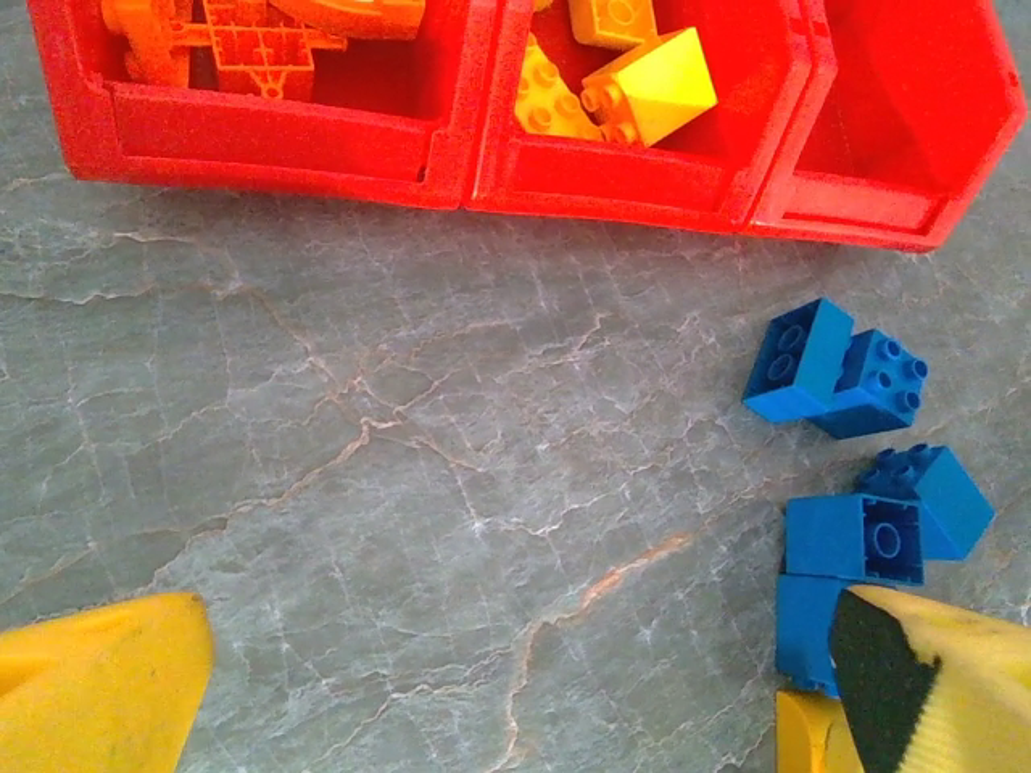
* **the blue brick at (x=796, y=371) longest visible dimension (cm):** 5.5
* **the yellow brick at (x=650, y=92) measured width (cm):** 4.7
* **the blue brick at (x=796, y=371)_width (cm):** 3.7
